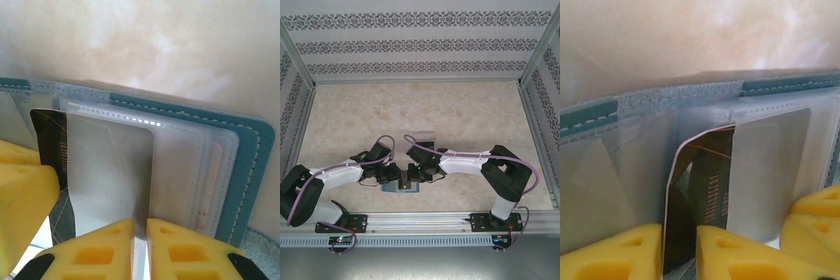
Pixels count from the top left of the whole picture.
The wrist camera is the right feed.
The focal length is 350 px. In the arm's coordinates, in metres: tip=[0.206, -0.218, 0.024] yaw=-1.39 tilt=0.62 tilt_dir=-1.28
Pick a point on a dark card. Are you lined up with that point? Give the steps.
Dark card: at (705, 183)
Where the gripper would land if lowered straight down: (680, 241)
Gap right in the picture ≈ 0.007 m
Gap up in the picture ≈ 0.016 m
Picture right, in the arm's axes = (cos(yaw), sin(yaw)) = (cos(-1.39), sin(-1.39)) = (0.180, -0.984)
Picture up, in the arm's axes = (-sin(yaw), cos(yaw)) = (0.984, 0.180)
Move = gap right × picture right + gap up × picture up = 0.007 × (0.180, -0.984) + 0.016 × (0.984, 0.180) = (0.017, -0.004) m
Target = tip + move = (0.206, -0.218) + (0.017, -0.004) = (0.223, -0.222) m
Distance to move = √(0.017² + (-0.004)²) = 0.017 m
Lined up (within 0.02 m)? 0.017 < 0.02, so yes
